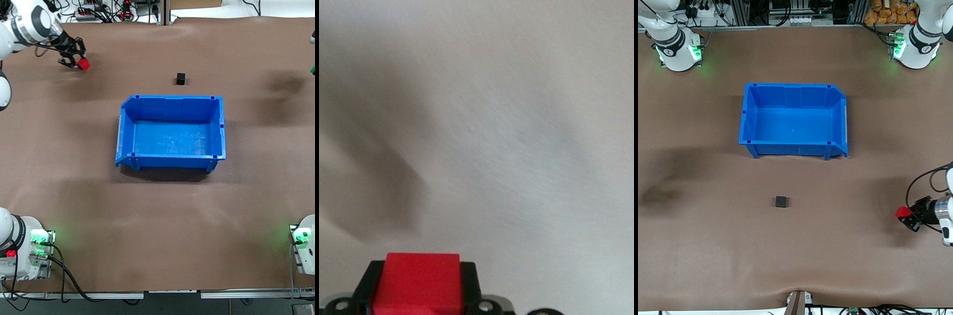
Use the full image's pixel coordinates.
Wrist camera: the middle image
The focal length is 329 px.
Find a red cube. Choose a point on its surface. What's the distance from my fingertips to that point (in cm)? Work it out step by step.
Where the fingertips would meet: at (422, 294), depth ≈ 16.4 cm
Red cube: at (417, 310), depth ≈ 12.5 cm
Forward = object depth - fingertip depth = 12.5 - 16.4 = -3.9 cm
Right of the fingertips ≈ 0.1 cm
Down from the fingertips ≈ -0.9 cm
Total distance = sqrt(forward^2 + right^2 + down^2) = sqrt((-3.9)^2 + 0.1^2 + (-0.9)^2) = 4.0 cm
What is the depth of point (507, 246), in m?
0.205
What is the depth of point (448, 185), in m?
0.177
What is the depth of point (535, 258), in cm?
21.3
